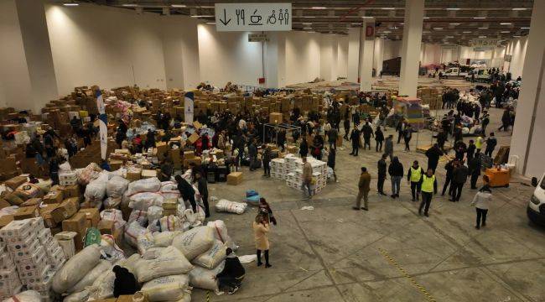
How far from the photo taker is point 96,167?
9.74m

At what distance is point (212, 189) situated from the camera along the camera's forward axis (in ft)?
37.1

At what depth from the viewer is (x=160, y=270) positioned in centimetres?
605

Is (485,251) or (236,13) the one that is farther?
(236,13)

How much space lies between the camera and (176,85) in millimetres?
27953

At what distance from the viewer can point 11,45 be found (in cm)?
1517

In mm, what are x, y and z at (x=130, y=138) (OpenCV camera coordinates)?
(-5806, -497, 14977)

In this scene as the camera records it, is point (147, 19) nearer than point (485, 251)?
No

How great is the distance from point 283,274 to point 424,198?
4.54 m

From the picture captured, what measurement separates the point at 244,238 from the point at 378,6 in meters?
18.8

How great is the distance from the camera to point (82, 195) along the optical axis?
8.69 m

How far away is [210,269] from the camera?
21.5 ft

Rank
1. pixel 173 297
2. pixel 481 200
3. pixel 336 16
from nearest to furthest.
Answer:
pixel 173 297 → pixel 481 200 → pixel 336 16

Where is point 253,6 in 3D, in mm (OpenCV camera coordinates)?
(-656, -5027, 12742)

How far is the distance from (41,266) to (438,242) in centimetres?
764

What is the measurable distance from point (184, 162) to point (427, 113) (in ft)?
46.9

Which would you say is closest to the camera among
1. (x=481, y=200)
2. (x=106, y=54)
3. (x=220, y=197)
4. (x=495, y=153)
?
(x=481, y=200)

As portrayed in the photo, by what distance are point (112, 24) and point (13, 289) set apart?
66.6 feet

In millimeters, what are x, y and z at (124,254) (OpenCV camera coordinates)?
(-2963, 2073, 7340)

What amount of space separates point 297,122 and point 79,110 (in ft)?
34.5

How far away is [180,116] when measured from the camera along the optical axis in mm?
19719

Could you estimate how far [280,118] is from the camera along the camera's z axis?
17.6 metres
